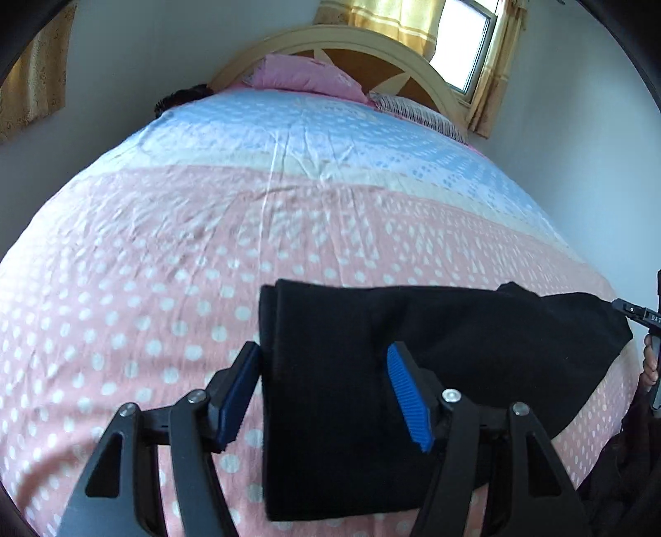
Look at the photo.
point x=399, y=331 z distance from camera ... 14.3 centimeters
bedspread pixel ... x=165, y=269
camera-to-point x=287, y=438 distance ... 9.3 centimeters
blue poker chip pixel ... Not in this picture
